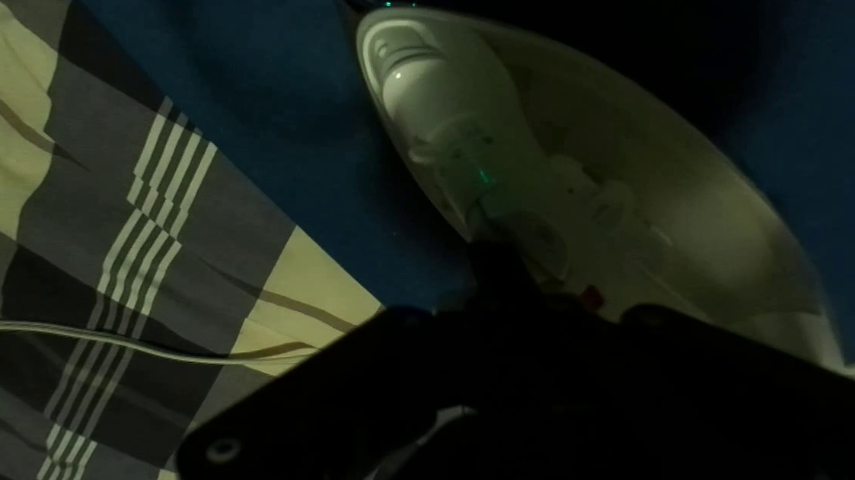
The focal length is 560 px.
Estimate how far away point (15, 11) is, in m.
0.308
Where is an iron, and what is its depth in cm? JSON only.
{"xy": [591, 152], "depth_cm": 23.6}
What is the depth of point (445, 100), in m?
0.195
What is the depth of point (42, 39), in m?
0.308
